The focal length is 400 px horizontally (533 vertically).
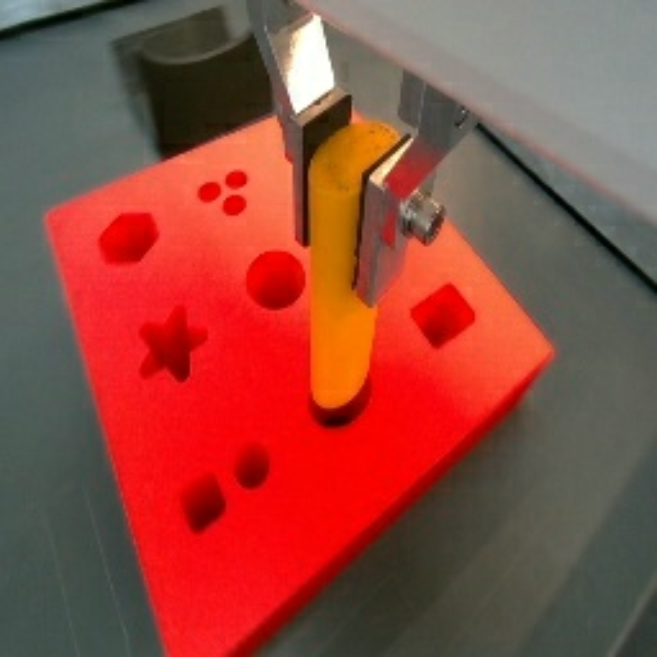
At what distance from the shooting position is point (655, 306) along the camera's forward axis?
0.319 meters

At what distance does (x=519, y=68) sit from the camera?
6.5 centimetres

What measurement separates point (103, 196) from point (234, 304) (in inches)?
4.50

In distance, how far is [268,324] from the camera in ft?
0.750

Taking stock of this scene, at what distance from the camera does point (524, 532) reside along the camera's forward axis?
0.770 feet

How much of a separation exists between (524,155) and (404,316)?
246mm

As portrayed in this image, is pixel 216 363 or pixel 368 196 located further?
pixel 216 363

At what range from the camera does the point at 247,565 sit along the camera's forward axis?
17.3 centimetres

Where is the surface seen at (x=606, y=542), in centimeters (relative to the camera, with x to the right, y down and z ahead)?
(16.9, 9.4, 23.5)

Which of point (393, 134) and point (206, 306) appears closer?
point (393, 134)

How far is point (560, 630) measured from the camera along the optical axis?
213 mm

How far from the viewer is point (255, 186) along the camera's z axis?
0.279 meters

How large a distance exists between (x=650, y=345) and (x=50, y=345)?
43.5 centimetres

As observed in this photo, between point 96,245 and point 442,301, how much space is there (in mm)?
218

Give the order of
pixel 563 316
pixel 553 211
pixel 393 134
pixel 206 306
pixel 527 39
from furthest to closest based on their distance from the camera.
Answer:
pixel 553 211, pixel 563 316, pixel 206 306, pixel 393 134, pixel 527 39

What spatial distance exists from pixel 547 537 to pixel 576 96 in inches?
9.05

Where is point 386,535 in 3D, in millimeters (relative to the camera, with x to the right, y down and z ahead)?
(37, 88, 229)

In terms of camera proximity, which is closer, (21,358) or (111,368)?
(111,368)

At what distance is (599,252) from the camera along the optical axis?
1.122ft

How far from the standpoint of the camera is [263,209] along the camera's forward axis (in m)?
0.269

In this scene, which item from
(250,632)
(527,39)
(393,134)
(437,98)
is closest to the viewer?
(527,39)

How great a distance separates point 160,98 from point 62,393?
0.194m

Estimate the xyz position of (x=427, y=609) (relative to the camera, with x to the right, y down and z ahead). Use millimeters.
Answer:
(57, 112, 214)
